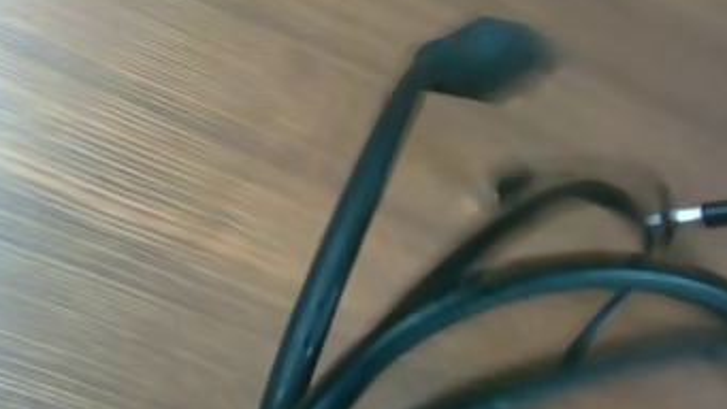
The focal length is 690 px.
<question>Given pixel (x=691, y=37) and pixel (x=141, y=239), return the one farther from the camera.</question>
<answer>pixel (x=691, y=37)</answer>
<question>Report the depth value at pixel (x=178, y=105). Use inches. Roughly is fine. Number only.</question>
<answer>11</answer>
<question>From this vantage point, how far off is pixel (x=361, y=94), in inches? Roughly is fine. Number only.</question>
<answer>12</answer>
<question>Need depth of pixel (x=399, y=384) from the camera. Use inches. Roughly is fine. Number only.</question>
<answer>11</answer>
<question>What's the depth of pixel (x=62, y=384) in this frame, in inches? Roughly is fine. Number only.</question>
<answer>10</answer>
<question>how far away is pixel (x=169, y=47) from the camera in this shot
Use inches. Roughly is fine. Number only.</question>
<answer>11</answer>
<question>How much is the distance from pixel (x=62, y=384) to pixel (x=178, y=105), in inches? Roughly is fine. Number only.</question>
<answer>5</answer>
